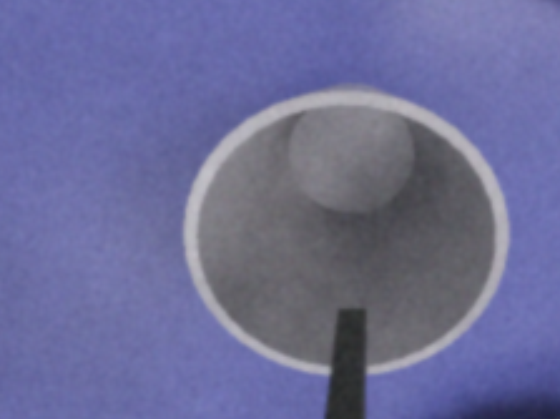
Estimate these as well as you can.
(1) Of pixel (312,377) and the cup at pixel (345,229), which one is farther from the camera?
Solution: pixel (312,377)
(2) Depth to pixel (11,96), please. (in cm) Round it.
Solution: ~21 cm
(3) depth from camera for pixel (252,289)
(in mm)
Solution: ~145 mm
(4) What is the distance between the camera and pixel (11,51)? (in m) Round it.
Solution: ~0.20 m
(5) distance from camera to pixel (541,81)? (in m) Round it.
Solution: ~0.17 m
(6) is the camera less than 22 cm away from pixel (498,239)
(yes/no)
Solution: yes
